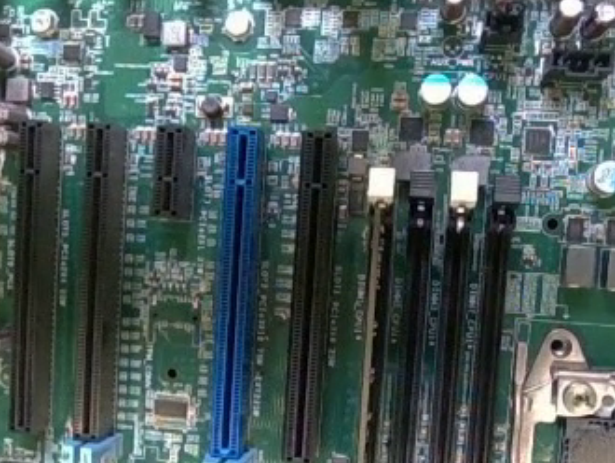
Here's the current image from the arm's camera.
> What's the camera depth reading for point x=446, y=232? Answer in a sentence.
It's about 19.8 cm away.
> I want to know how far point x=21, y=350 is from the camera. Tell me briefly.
Around 20.9 cm.
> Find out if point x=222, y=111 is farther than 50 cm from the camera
No.
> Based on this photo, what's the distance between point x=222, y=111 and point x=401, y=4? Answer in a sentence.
I get 5.7 cm.
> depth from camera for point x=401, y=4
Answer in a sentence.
It's roughly 20.7 cm from the lens.
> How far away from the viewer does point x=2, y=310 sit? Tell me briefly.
Around 21.9 cm.
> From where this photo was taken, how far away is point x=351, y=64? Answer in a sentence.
The depth is 20.8 cm.
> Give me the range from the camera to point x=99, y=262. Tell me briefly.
Estimated at 20.8 cm.
